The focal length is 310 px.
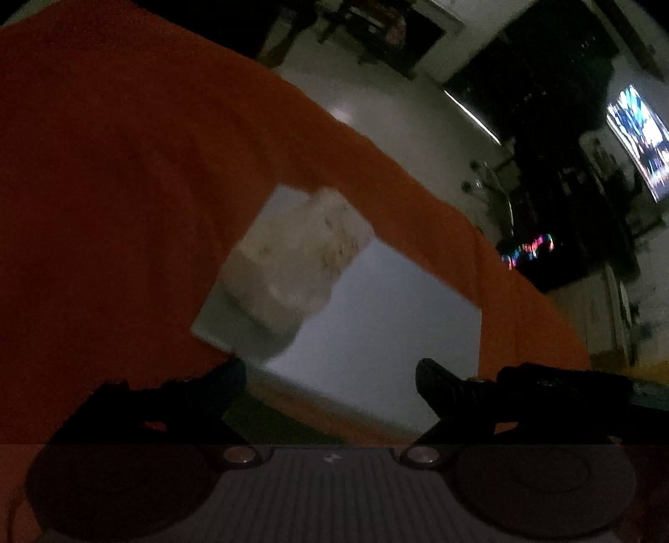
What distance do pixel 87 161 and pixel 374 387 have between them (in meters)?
0.42

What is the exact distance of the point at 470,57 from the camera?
1866 millimetres

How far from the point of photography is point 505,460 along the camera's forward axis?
2.14 inches

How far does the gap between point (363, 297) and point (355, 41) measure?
7.444 ft

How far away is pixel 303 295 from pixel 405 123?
1.67m

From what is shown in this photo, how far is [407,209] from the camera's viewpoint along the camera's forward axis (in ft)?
1.67

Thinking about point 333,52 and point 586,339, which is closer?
point 586,339

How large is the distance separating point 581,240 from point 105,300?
60.55 inches

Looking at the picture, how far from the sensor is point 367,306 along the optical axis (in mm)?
374

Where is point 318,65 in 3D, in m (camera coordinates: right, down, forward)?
(-0.087, -1.214, 1.364)

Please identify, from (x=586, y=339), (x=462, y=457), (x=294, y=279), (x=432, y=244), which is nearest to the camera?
(x=462, y=457)

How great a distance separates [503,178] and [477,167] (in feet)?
0.76

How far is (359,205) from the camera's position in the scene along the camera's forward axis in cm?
45.5

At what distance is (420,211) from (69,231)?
0.51m

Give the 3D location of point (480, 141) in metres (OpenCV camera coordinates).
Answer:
(1.154, -1.204, 2.104)

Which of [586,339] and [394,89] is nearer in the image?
[586,339]

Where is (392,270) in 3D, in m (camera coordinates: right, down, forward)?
(0.078, -0.030, 0.420)

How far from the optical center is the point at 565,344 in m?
0.71

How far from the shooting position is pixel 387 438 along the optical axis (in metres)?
0.34

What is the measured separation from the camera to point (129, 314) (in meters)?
0.25

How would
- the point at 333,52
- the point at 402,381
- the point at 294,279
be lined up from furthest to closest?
the point at 333,52 > the point at 402,381 > the point at 294,279

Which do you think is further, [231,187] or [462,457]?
[231,187]

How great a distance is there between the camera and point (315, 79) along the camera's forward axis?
4.275 ft
